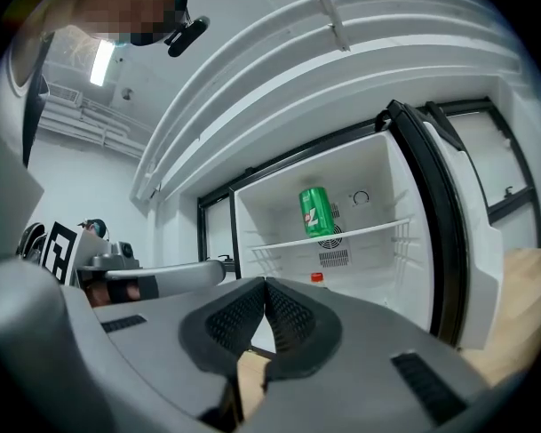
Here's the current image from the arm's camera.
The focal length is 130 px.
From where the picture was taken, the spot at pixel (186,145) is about 1.00 m away.
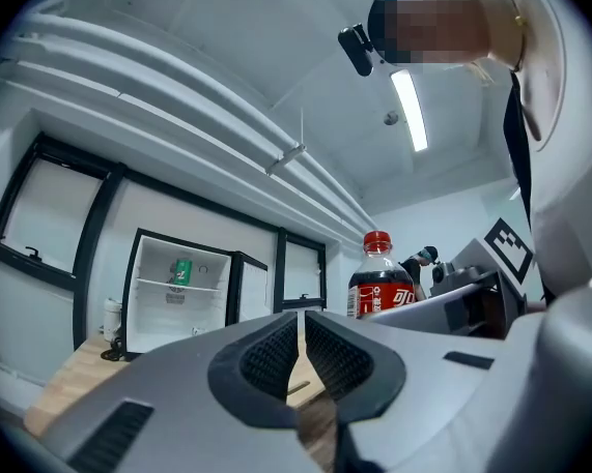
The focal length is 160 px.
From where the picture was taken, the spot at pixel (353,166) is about 2.66 m away.
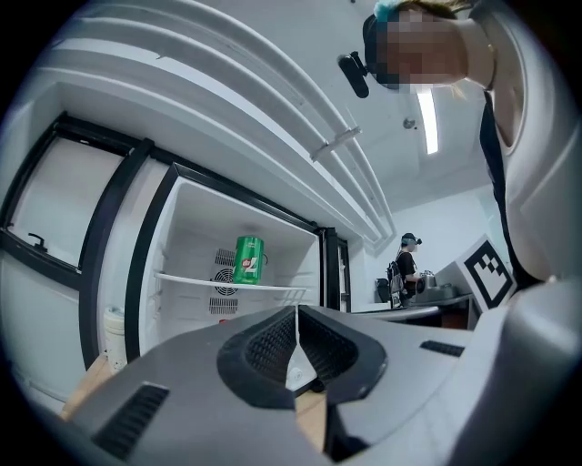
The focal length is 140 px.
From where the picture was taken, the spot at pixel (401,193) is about 2.53 m away.
